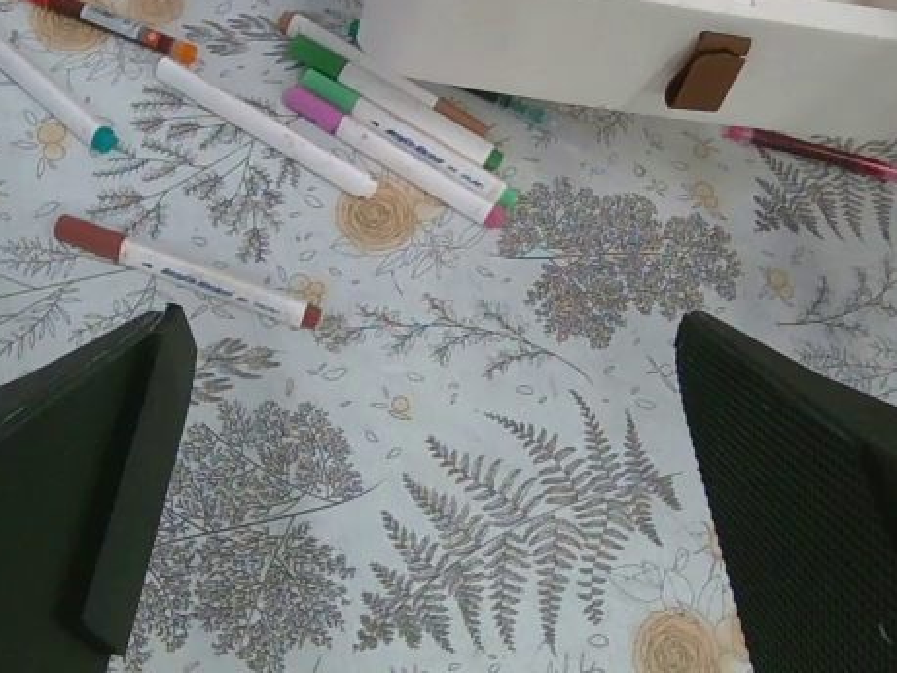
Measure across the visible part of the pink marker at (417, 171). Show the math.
Physical span ≈ 12.5 cm
Edges: (286, 93), (501, 222)
Span in the image = √((501 - 286)² + (222 - 93)²) = 251 px
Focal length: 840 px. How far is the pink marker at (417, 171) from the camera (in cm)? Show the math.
Depth = focal length · physical span / span in the image = 840 · 12.5 / 251 = 41.8 cm
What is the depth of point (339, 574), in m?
0.342
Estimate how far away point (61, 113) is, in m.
0.390
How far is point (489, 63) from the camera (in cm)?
33.6
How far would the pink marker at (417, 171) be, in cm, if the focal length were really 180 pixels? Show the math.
Depth = focal length · physical span / span in the image = 180 · 12.5 / 251 = 9.0 cm
